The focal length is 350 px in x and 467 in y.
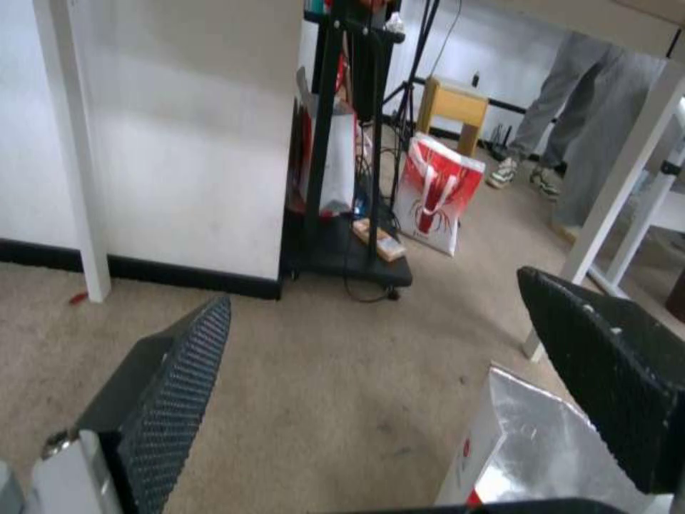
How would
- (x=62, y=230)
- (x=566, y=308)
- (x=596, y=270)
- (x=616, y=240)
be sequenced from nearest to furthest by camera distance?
(x=566, y=308) → (x=62, y=230) → (x=596, y=270) → (x=616, y=240)

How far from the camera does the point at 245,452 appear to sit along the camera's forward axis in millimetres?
663

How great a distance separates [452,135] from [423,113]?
865mm

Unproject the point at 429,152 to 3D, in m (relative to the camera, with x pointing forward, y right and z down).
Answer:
(1.360, 0.338, -0.324)

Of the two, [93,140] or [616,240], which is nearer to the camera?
[93,140]

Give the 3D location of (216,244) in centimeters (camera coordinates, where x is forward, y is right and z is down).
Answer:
(91.4, -33.7, -3.5)

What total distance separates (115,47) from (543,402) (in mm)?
935

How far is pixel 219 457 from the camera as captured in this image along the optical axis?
64.7 cm

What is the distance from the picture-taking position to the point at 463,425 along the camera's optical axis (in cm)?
83.5

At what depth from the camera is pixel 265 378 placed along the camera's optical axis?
2.621 feet

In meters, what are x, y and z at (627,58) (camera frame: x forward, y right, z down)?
(1.606, 1.328, -0.716)

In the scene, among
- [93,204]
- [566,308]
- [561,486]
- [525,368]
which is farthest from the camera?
[525,368]

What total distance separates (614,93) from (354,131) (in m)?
1.43

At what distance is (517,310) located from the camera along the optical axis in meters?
1.26

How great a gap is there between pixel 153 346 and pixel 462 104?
2277 mm

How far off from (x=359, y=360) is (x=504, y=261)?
939 mm

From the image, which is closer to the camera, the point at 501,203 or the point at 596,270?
the point at 596,270

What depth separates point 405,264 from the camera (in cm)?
114.7

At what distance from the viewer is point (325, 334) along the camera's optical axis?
0.95 metres

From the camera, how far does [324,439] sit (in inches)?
28.47

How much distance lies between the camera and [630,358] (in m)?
0.07

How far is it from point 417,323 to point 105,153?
2.936 ft

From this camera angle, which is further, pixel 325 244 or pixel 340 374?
pixel 325 244
